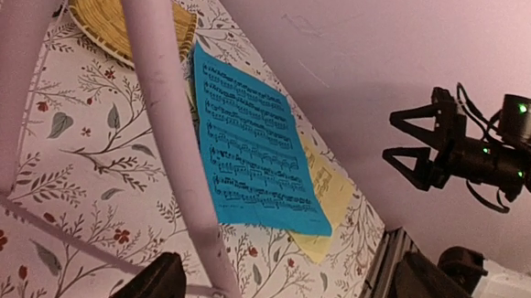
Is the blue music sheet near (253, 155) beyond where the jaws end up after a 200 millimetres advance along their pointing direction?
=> Yes.
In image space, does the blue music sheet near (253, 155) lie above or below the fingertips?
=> Above.
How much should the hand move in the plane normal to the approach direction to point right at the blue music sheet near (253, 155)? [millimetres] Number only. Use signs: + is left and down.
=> (51, 142)
